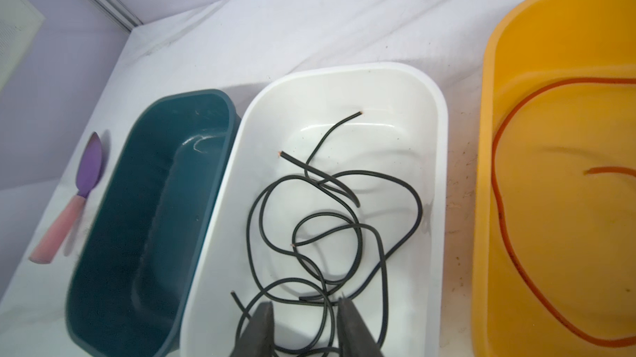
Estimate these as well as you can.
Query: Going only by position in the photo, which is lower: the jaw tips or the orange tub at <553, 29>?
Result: The jaw tips are lower in the photo.
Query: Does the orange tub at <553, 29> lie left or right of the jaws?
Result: That's right.
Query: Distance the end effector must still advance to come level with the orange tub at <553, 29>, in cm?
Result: Approx. 12.1 centimetres.
